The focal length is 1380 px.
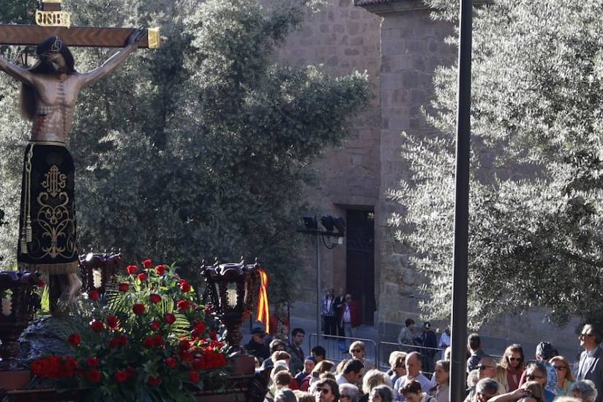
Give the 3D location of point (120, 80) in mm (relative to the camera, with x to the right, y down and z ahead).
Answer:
(-3249, -2166, 24722)

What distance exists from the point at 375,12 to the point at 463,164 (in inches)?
589

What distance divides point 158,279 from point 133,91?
15.0 meters

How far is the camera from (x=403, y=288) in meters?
26.4

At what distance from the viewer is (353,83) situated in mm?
24402

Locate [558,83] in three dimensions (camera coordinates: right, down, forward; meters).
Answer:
(2.93, -1.34, 15.86)

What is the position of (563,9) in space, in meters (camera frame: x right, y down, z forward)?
(2.96, -2.16, 15.74)

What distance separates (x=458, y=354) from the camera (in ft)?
38.5

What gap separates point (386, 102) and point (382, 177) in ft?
4.77

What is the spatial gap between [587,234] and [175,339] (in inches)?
281

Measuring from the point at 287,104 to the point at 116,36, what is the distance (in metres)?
12.1

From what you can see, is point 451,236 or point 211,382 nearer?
point 211,382

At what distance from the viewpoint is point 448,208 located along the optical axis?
16745mm

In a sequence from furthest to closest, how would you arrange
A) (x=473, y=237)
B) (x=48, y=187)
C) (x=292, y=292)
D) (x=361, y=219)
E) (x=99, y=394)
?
(x=361, y=219) > (x=292, y=292) > (x=473, y=237) > (x=48, y=187) > (x=99, y=394)

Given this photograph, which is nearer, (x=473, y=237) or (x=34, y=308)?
(x=34, y=308)

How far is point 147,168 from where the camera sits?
23.2 metres

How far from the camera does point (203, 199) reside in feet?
77.8

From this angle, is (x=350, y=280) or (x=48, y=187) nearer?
(x=48, y=187)

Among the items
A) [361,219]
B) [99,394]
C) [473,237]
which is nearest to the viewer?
[99,394]

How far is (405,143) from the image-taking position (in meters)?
26.3

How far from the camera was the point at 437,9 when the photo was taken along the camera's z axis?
2496 centimetres

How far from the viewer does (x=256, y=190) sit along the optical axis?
2454 cm

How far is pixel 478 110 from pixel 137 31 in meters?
5.92
